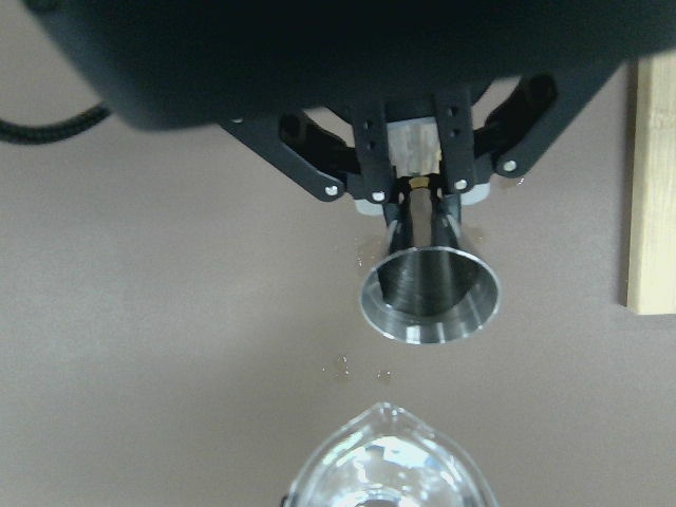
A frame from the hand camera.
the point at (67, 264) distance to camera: 424 mm.
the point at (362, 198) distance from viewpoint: 200 mm.
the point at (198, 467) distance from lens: 456 mm.
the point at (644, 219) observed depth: 350 mm.
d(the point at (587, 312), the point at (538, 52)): 368 mm.
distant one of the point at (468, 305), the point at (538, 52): The point at (468, 305).
